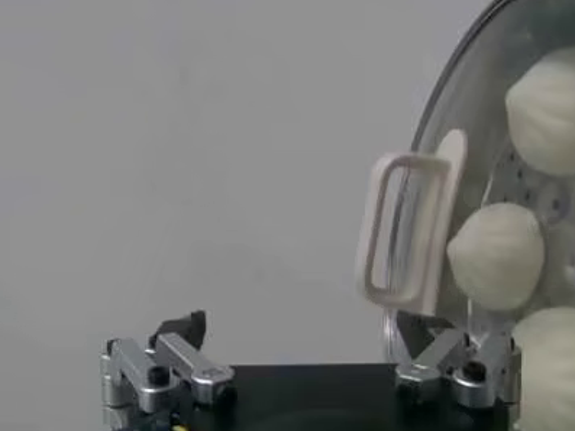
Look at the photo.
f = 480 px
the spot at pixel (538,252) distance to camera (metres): 0.320
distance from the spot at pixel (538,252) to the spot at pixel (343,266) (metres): 0.299
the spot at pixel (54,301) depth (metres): 0.563
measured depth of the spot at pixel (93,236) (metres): 0.568
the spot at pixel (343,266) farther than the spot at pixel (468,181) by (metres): 0.207
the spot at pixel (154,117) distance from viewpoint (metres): 0.575
